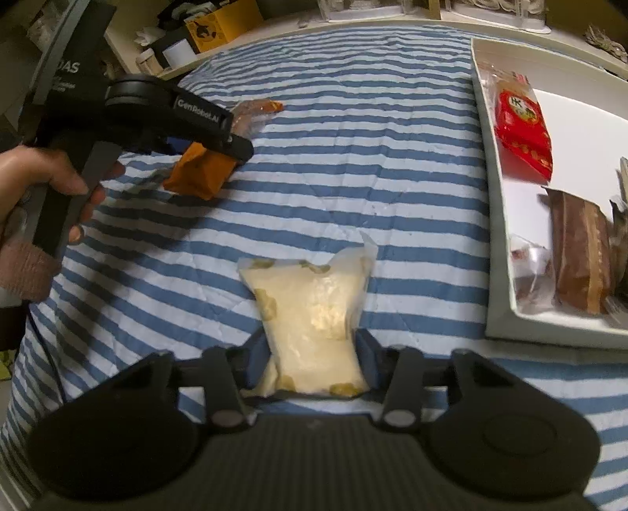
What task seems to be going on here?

Small packets seem to be getting picked up with grippers, perhaps to sort them into the tray.

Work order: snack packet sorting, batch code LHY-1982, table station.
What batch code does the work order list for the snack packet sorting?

The batch code listed is LHY-1982.

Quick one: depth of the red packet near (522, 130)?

Close to 161 mm.

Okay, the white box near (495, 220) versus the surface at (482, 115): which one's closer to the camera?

The nearer one is the white box near (495, 220).

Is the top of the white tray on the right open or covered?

Open

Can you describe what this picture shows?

A black gripper reaches around a pale packet on a blue and white striped cloth, while a hand holds another gripper near an orange packet and a white tray on the right holds more packets.

